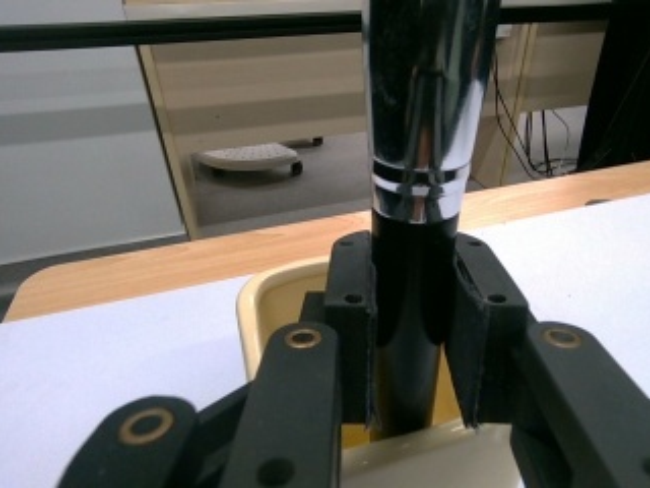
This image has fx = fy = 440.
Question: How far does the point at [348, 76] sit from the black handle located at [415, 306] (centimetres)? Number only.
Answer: 133.7

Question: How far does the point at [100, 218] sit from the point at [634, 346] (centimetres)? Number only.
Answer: 137.3

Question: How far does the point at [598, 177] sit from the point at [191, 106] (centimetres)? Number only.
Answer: 108.0

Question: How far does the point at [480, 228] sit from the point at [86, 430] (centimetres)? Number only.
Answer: 31.6

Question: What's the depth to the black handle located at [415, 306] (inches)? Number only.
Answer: 3.6

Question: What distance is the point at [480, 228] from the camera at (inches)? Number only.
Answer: 15.0

